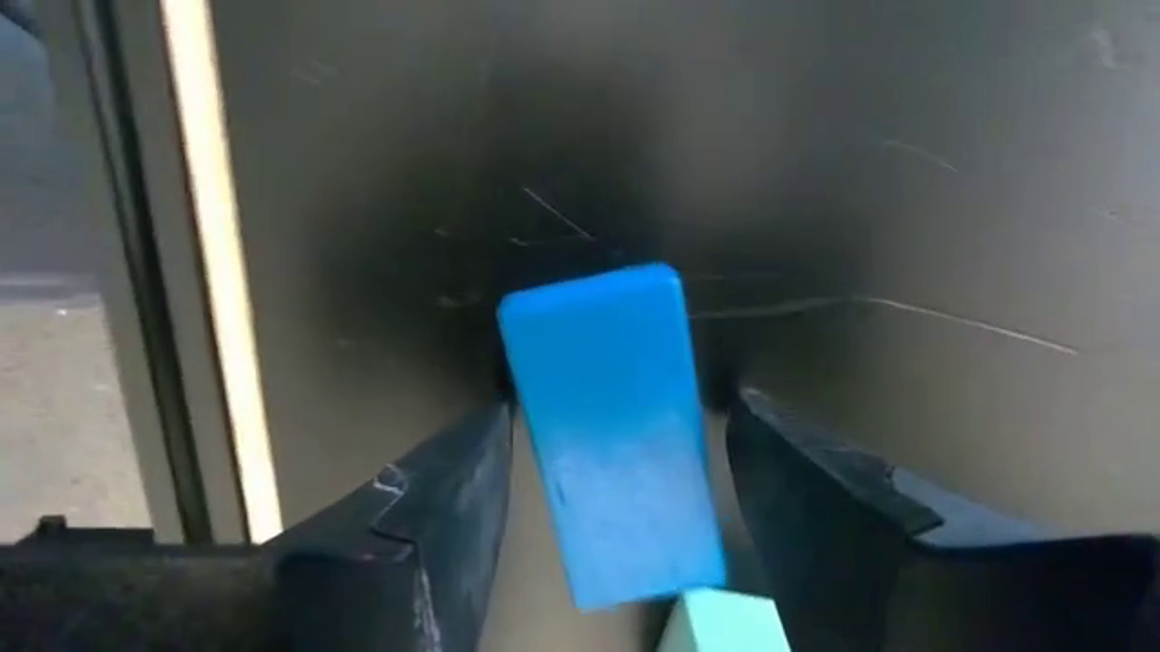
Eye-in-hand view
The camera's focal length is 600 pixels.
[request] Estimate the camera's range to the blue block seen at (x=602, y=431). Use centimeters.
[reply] around 9.9 centimeters
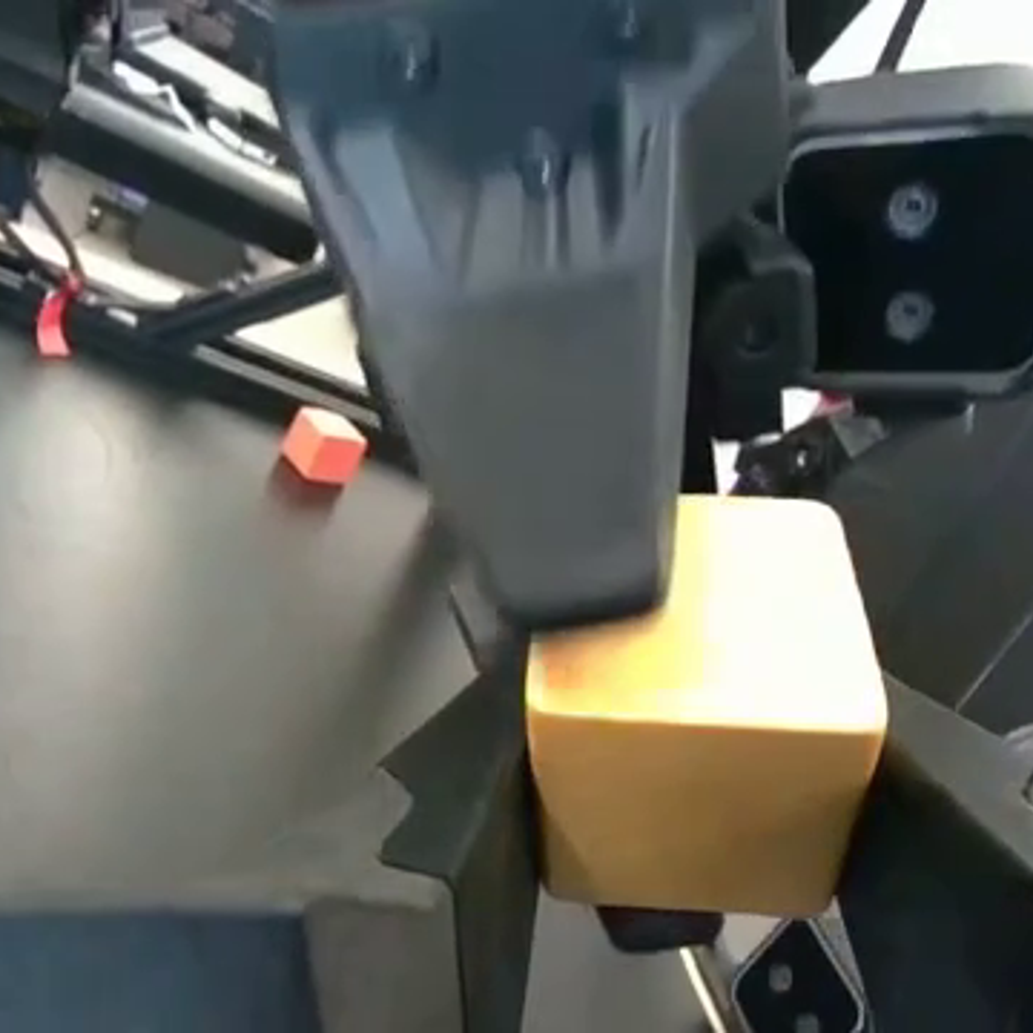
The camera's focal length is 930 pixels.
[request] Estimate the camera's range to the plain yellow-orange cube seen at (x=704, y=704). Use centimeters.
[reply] around 6.9 centimeters
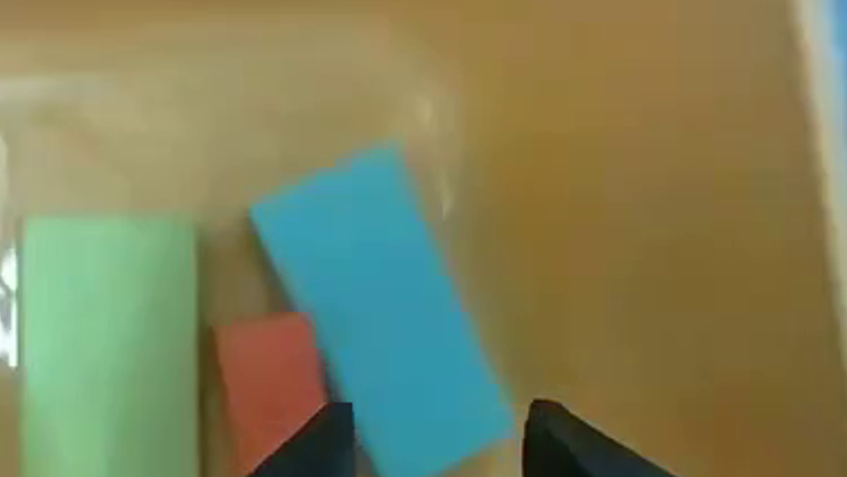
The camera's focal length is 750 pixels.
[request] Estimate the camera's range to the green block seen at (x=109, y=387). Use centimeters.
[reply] around 11.7 centimeters
